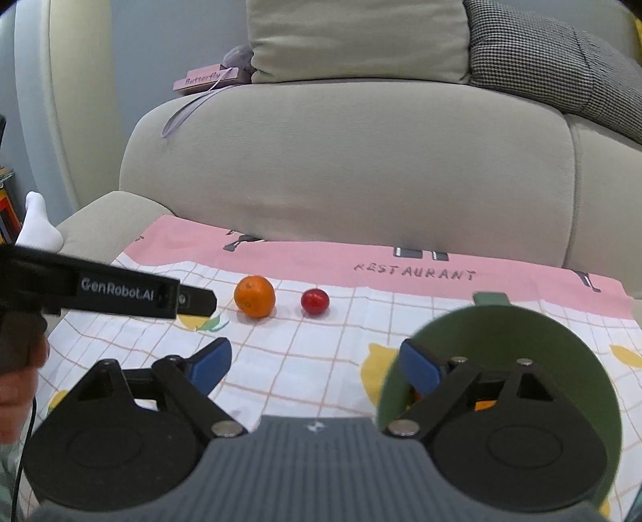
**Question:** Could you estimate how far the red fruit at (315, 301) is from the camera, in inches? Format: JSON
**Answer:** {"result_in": 12.8}

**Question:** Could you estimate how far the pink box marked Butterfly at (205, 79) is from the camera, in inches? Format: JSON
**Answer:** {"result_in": 21.5}

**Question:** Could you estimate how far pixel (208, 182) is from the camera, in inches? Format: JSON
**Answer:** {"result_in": 20.8}

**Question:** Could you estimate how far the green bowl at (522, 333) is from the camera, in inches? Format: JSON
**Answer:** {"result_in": 8.1}

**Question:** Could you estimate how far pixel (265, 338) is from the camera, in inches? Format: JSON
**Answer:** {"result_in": 12.1}

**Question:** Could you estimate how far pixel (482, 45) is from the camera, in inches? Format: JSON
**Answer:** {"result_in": 14.3}

